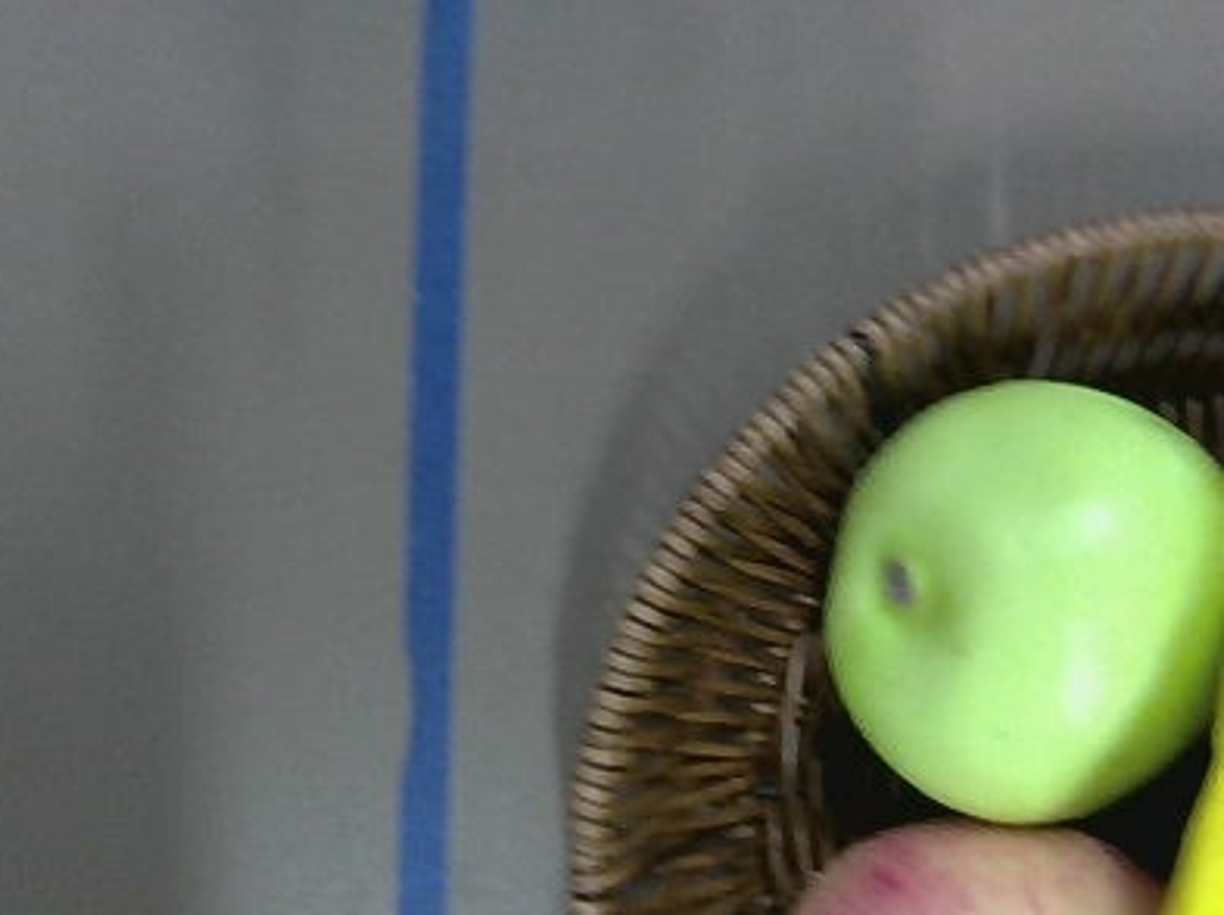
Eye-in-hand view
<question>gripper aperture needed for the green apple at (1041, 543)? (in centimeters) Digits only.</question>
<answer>6</answer>
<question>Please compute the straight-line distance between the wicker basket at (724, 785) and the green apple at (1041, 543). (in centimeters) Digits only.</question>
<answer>8</answer>
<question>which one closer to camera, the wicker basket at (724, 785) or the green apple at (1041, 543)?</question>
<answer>green apple</answer>
